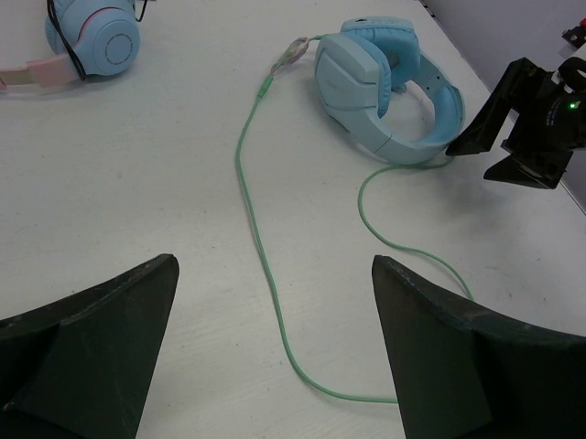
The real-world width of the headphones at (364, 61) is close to 8 inches.
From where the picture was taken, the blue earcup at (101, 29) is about 13 inches away.
